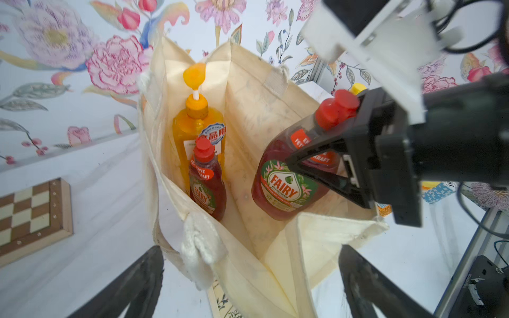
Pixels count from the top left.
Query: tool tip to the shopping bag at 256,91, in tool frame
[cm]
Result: right 0.7; up 4.5; forward 23.1
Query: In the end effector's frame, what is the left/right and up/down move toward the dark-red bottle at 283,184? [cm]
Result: right 3.8; down 4.0
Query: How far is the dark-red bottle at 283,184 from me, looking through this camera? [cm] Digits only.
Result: 21.6
